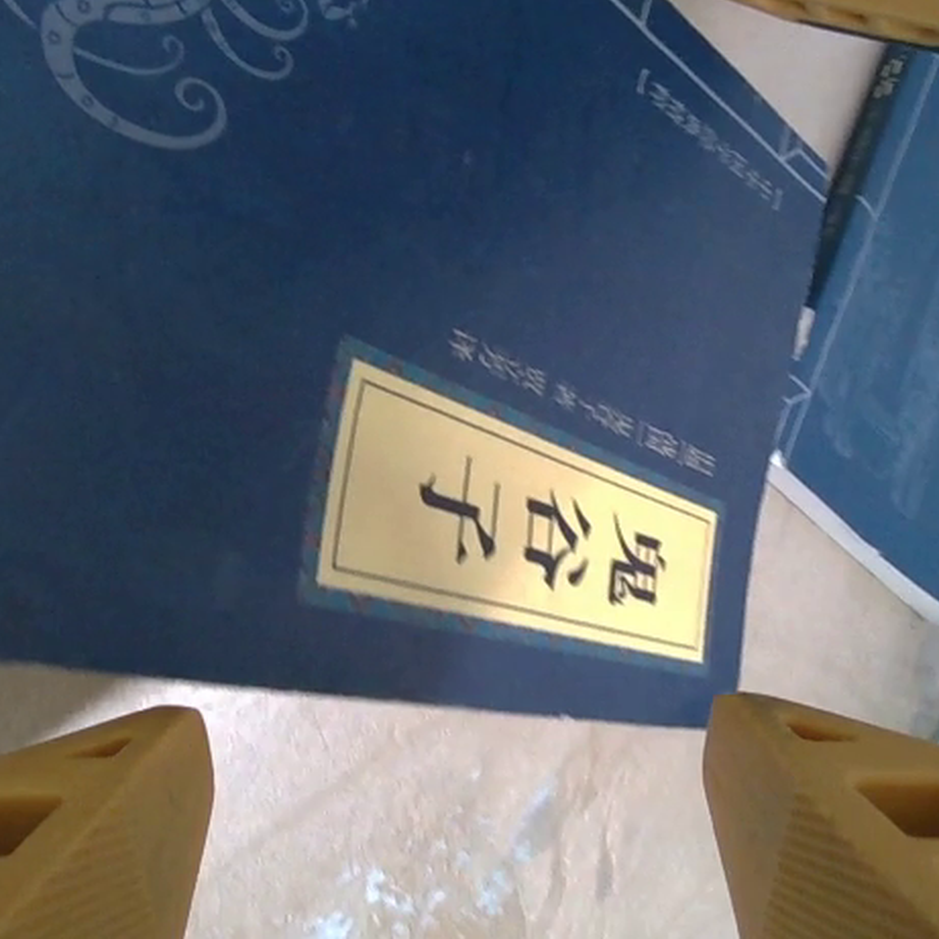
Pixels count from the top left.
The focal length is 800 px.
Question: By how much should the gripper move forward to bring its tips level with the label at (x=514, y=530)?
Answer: Roughly 1.4 in

